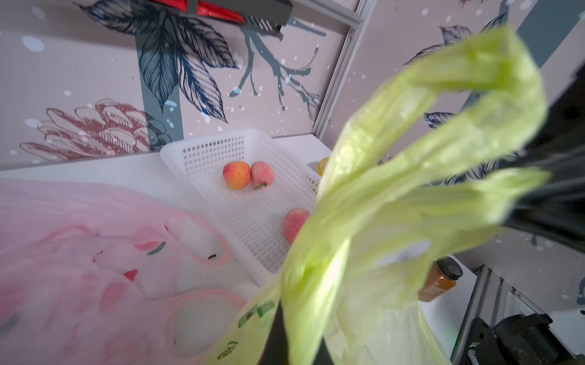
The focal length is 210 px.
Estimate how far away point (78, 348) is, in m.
0.249
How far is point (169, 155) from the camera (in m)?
0.409
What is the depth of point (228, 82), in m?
0.619
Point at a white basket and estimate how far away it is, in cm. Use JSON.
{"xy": [253, 210], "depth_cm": 48.5}
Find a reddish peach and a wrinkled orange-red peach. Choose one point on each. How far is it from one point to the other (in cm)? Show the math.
Reddish peach: pixel (236, 170), depth ≈ 48.1 cm
Wrinkled orange-red peach: pixel (260, 170), depth ≈ 50.8 cm
Gap across the image ≈ 5.3 cm
Depth gap = 50.8 - 48.1 = 2.7 cm
Distance = sqrt(gap across the image^2 + depth gap^2) = sqrt(5.3^2 + 2.7^2) = 5.9 cm
